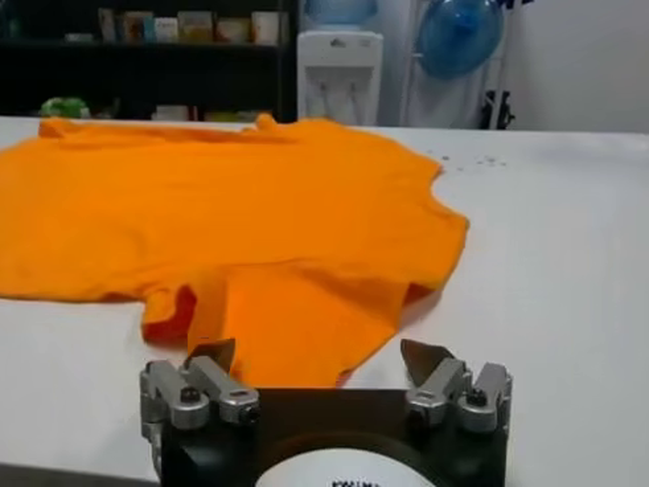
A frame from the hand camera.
[INFO] the T-shirt @ x=201, y=211 depth value: 0.396 meters
[INFO] nearer to lens (the spot at pixel x=118, y=131 / the spot at pixel x=344, y=40): the spot at pixel x=118, y=131
[INFO] the spot at pixel x=169, y=91 depth estimate: 1.986 meters
[INFO] depth to the spot at pixel x=113, y=393: 0.206 meters
[INFO] the spot at pixel x=525, y=115 depth estimate: 1.942 meters
